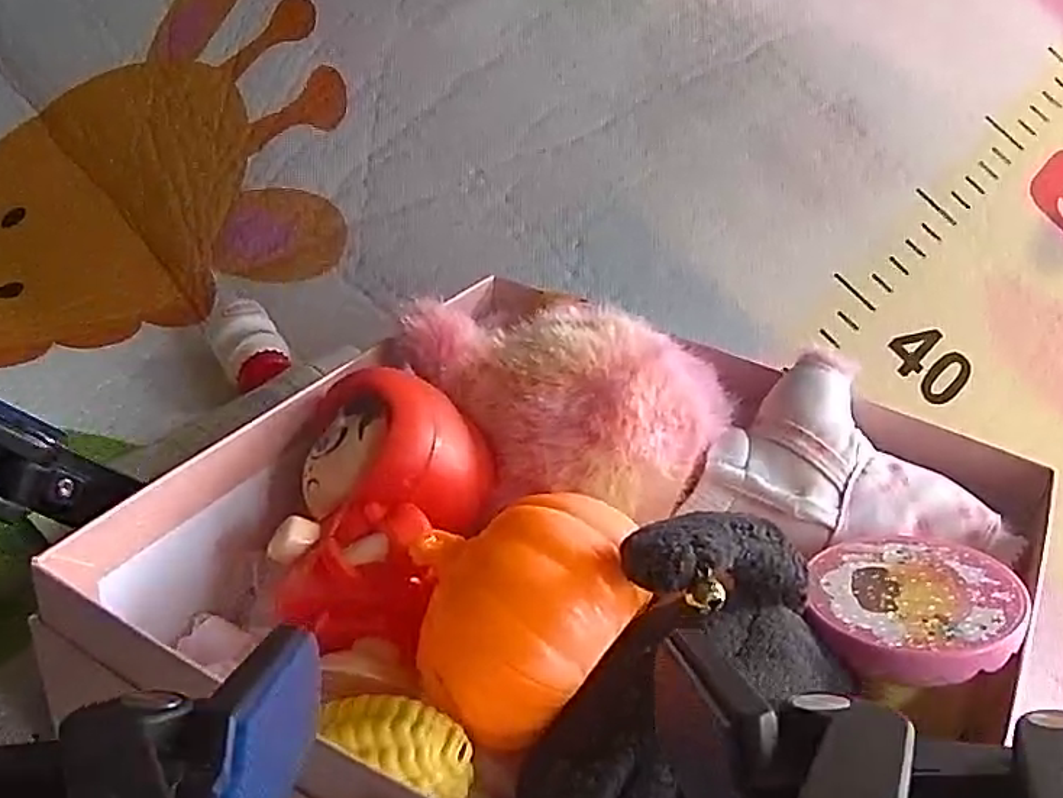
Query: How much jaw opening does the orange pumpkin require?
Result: Approx. 2.1 inches.
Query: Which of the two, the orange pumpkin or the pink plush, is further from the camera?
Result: The pink plush.
